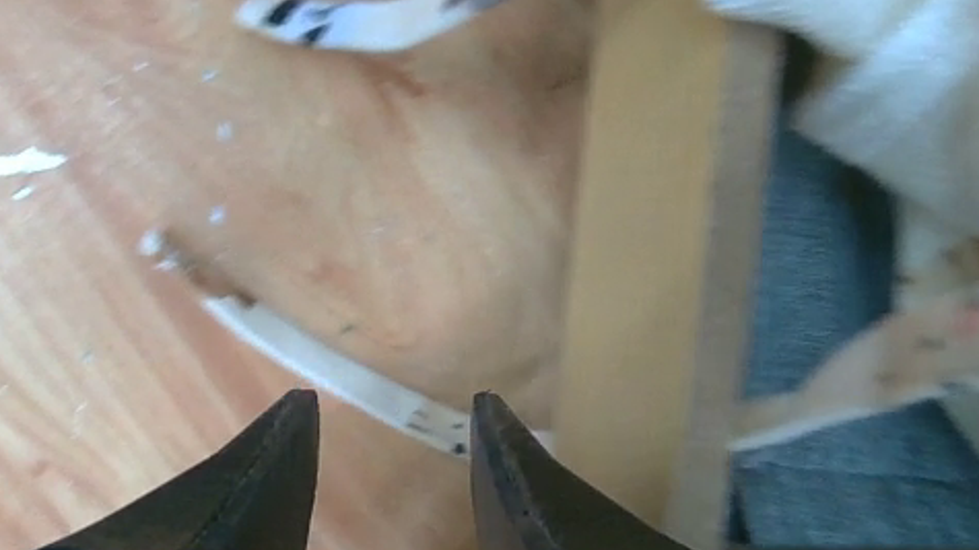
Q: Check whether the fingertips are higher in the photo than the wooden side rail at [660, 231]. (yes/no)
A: No.
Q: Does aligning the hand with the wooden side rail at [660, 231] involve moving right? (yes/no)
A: Yes.
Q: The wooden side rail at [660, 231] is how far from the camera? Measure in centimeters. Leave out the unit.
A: 13.3
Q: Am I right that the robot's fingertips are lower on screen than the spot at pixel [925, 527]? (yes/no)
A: No.
